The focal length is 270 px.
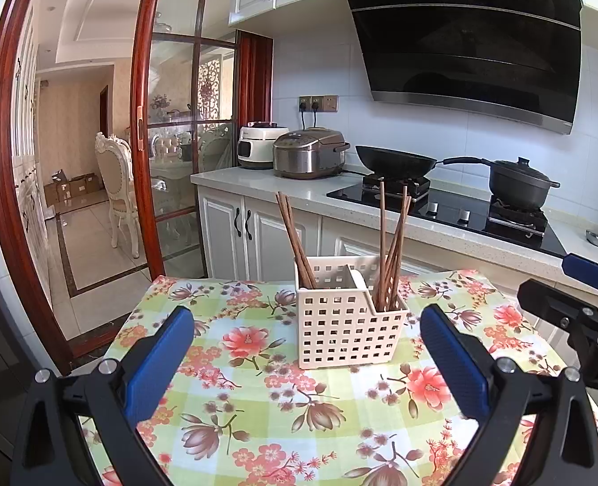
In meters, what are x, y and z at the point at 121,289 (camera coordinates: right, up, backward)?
(-1.312, -0.353, -1.710)

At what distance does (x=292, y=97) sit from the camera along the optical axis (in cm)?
146.3

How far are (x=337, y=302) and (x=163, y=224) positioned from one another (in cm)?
135.5

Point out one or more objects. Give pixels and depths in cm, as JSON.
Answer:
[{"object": "floral tablecloth", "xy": [264, 419], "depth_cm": 29.3}]

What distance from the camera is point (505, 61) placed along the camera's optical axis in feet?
1.954

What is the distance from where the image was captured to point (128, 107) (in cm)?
376.8

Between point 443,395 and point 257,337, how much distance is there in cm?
30.8

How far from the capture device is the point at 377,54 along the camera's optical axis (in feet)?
2.939

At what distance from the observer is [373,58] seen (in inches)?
36.16

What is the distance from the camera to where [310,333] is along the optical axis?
13.48 inches

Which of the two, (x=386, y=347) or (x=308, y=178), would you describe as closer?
(x=386, y=347)

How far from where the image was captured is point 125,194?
1941mm

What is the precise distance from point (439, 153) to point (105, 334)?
6.654 feet

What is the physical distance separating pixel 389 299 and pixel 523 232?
0.613 m

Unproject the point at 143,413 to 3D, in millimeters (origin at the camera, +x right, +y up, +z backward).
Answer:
(-52, -57, -68)

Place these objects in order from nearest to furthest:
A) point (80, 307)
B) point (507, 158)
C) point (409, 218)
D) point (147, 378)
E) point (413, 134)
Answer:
1. point (147, 378)
2. point (409, 218)
3. point (507, 158)
4. point (413, 134)
5. point (80, 307)

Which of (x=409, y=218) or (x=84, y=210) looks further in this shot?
(x=84, y=210)

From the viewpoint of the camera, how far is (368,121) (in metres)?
1.234
